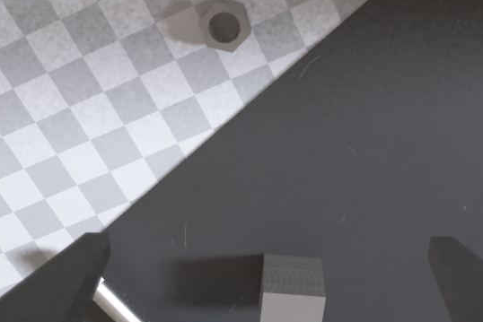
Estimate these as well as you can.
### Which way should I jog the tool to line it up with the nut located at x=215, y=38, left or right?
Left.

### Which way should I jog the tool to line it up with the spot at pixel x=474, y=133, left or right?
Right.

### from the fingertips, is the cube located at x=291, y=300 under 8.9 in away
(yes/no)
Yes.

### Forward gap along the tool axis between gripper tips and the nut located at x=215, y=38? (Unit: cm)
9.1 cm.

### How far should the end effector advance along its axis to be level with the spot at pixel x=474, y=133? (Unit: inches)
3.8 in.

